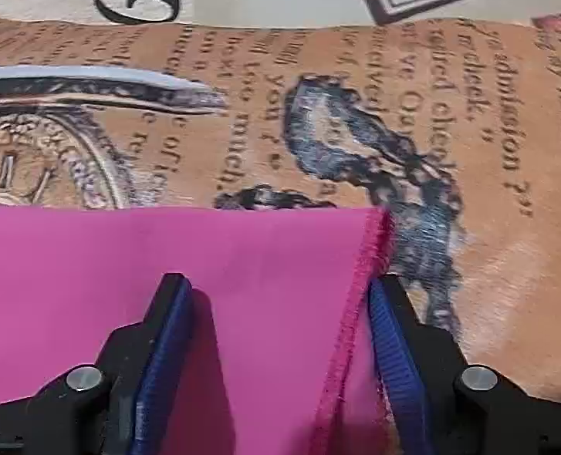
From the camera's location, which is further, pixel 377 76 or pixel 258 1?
pixel 258 1

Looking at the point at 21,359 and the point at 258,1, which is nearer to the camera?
the point at 21,359

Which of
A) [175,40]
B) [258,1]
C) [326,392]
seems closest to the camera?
[326,392]

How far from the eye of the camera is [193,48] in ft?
0.580

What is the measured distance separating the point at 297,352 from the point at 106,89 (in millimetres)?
120

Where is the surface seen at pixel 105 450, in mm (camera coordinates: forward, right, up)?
(67, -28, -37)

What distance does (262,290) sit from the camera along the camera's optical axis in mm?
116

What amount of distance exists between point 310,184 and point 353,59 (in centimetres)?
5.3

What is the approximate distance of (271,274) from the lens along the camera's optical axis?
118 millimetres

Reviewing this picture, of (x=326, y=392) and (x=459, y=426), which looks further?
(x=326, y=392)

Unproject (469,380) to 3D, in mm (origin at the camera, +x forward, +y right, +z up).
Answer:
(78, 34, -28)

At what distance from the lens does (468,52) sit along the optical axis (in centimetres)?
15.4

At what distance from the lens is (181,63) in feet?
0.568

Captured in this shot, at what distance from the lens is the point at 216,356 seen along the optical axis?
110mm

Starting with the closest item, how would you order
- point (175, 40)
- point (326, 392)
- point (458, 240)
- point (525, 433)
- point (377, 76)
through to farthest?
point (525, 433) → point (326, 392) → point (458, 240) → point (377, 76) → point (175, 40)

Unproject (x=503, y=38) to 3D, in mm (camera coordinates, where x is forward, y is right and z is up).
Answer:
(155, 85, 69)

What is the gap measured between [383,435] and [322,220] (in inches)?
2.22

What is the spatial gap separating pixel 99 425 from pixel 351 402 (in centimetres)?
5.7

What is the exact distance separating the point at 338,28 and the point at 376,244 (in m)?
0.104

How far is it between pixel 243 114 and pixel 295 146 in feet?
0.076

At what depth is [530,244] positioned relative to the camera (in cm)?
11.8

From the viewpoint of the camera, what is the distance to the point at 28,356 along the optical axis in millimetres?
114

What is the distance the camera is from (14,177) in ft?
0.515
